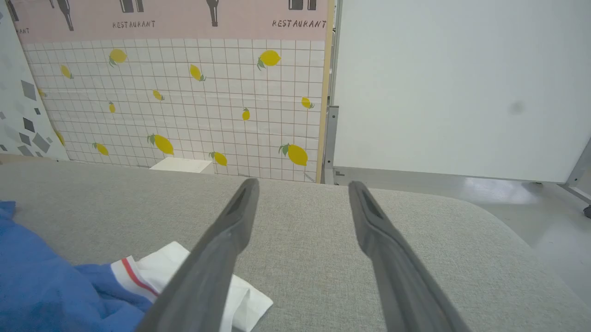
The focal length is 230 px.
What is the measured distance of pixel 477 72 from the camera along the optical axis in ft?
2.816

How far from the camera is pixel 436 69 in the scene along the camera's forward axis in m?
0.874

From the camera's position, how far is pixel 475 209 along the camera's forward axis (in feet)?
1.240

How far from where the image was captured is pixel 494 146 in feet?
3.193

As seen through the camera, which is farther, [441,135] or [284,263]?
[441,135]

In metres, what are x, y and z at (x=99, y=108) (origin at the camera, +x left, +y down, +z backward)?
(0.848, -0.244, -0.955)

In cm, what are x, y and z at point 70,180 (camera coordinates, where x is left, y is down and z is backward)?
(41.7, 2.9, -40.6)

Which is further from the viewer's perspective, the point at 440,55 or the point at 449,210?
the point at 440,55

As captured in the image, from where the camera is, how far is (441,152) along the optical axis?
1.019 metres

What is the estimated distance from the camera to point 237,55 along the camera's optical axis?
79.2 centimetres

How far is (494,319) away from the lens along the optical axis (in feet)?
0.645

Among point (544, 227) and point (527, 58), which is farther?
point (544, 227)

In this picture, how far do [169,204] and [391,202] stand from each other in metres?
0.352

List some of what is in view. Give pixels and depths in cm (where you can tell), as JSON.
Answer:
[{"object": "garment", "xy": [46, 285]}, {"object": "white panel", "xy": [461, 83], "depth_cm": 88.2}]

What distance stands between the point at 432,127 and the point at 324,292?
3.215 ft

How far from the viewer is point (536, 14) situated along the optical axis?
75.0 cm

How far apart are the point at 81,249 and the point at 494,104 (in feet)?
4.200

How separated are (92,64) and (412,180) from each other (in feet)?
4.843
